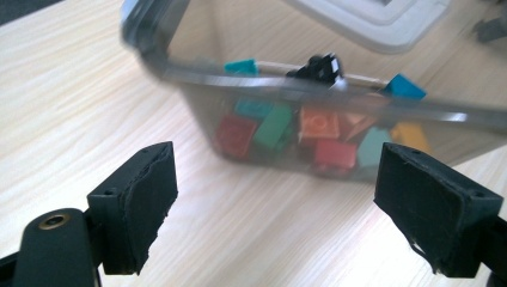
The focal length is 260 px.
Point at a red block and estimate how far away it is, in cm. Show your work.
Location: (237, 128)
Endpoints: (218, 130), (250, 140)
Size in the image = √((250 − 218)² + (140 − 130)²) = 34 px
Real size ≈ 2.5 cm
Depth = focal length × real size / size in the image = 260 × 2.5 / 34 = 19.1 cm
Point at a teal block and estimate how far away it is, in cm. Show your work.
Location: (250, 108)
Endpoints: (236, 106), (269, 111)
Size in the image = √((269 − 236)² + (111 − 106)²) = 33 px
Real size ≈ 2.0 cm
Depth = focal length × real size / size in the image = 260 × 2.0 / 33 = 15.8 cm
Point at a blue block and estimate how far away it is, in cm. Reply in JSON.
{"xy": [402, 87], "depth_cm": 24.1}
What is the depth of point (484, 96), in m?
0.282
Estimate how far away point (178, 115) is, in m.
0.269
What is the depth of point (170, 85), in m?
0.129
